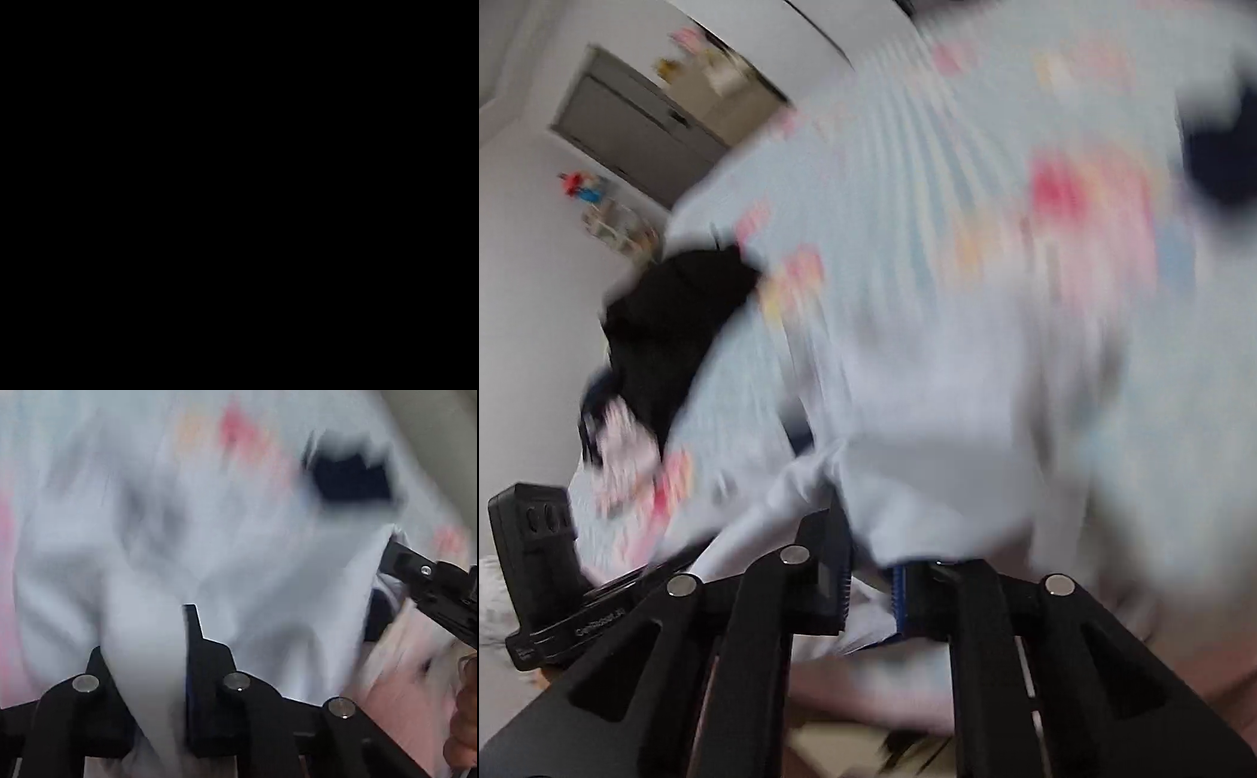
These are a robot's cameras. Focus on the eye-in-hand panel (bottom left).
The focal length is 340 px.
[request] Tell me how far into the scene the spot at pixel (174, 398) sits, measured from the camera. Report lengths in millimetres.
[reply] It's roughly 350 mm from the lens.
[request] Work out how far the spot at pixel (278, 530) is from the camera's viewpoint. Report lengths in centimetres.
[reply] Roughly 38.4 cm.
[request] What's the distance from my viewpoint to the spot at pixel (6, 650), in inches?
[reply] The depth is 6.1 in.
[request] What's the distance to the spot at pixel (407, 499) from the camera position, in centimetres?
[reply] Roughly 63.3 cm.
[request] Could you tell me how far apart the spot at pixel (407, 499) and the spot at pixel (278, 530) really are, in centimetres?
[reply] I'd say 40.8 cm.
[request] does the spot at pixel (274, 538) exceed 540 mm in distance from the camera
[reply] no
